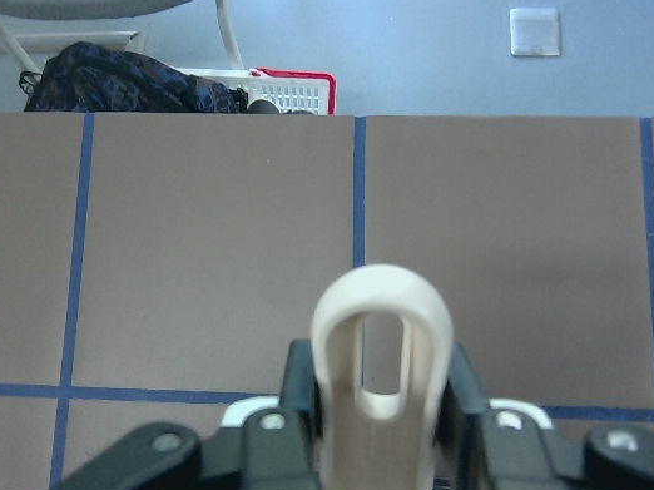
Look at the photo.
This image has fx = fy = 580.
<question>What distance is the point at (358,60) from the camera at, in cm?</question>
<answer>135.4</answer>
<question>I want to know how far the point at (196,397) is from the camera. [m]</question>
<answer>0.449</answer>
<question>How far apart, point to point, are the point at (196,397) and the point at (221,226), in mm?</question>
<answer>136</answer>
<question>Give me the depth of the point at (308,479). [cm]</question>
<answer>8.9</answer>
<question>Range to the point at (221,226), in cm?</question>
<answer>47.1</answer>
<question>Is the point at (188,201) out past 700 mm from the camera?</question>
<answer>no</answer>
